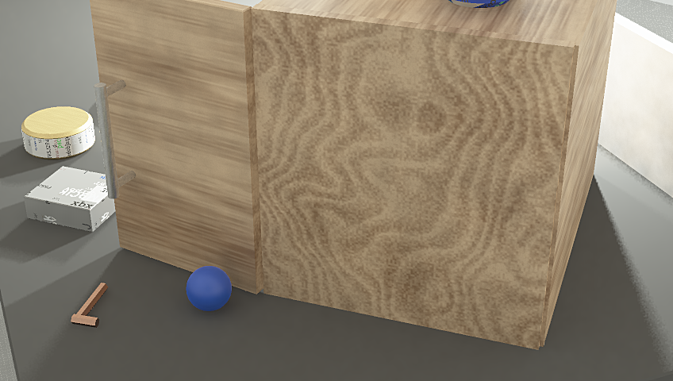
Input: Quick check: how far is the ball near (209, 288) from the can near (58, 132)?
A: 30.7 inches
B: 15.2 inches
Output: B
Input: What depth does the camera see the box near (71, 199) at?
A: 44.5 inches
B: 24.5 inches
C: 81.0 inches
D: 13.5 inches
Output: A
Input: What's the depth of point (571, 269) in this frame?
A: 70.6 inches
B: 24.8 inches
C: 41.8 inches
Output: C
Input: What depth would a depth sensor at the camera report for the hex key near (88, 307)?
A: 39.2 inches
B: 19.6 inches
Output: A
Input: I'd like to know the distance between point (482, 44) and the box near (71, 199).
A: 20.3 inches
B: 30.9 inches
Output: A
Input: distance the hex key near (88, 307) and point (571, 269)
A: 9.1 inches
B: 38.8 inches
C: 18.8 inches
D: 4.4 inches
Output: C
